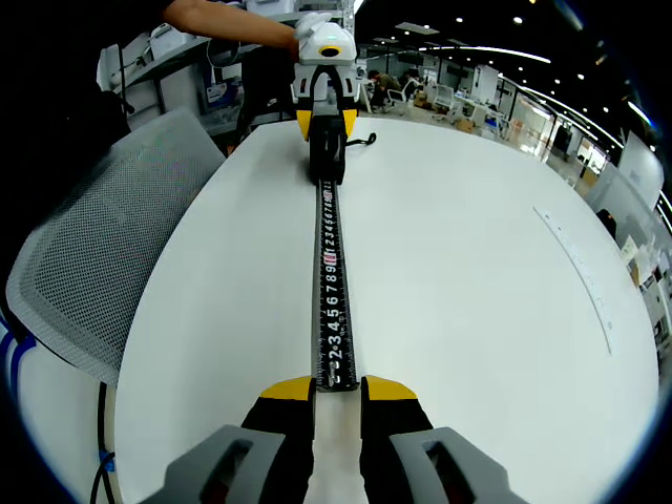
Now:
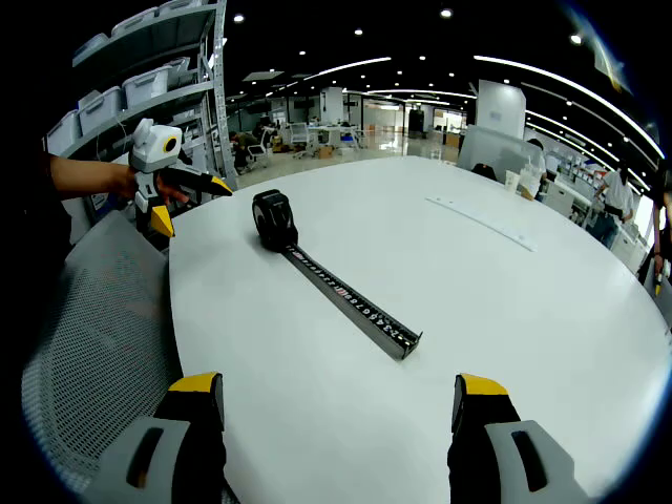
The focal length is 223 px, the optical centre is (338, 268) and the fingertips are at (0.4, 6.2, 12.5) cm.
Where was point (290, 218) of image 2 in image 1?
[339, 150]
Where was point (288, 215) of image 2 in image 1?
[337, 145]
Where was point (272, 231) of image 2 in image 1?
[315, 160]
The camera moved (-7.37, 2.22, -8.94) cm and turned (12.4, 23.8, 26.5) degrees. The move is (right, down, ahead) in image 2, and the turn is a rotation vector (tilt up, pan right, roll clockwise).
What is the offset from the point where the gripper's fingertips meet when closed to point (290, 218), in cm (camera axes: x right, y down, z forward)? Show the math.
Match in image 1: (339, 150)
Lens distortion: small
Corrected for the turn = (339, 150) rotated by (-12.4, -23.8, -26.5) degrees = (201, 228)
Disparity in x = 201 - 290 = -89 px
Pixels from centre = 201 - 338 = -137 px
Depth = (focal length * move right - pixels from centre * move ahead) / disparity = (223 * (-7.37) - (-137) * (-8.94)) / (-89) = (-1643.51 - 1224.78) / (-89) = -2868.29 / (-89) = 32.2 cm
Right of the camera ~ -7.2 cm
Down from the camera ~ -7.4 cm
From the fingertips = (right, down, depth) - fingertips = (-7.2, -7.4, 32.2) - (0.4, 6.2, 12.5) = (-7.6, -13.6, 19.7) cm
Between the fingers? no
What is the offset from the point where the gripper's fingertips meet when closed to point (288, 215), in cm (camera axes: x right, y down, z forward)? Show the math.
Match in image 1: (337, 145)
Lens distortion: noticeable, but triangulation still works here
Corrected for the turn = (337, 145) rotated by (-12.4, -23.8, -26.5) degrees = (197, 224)
Disparity in x = 197 - 288 = -91 px
Pixels from centre = 197 - 338 = -141 px
Depth = (focal length * move right - pixels from centre * move ahead) / disparity = (223 * (-7.37) - (-141) * (-8.94)) / (-91) = (-1643.51 - 1260.54) / (-91) = -2904.05 / (-91) = 31.9 cm
Right of the camera ~ -7.5 cm
Down from the camera ~ -7.8 cm
From the fingertips = (right, down, depth) - fingertips = (-7.5, -7.8, 31.9) - (0.4, 6.2, 12.5) = (-7.9, -14.0, 19.4) cm
Between the fingers? no
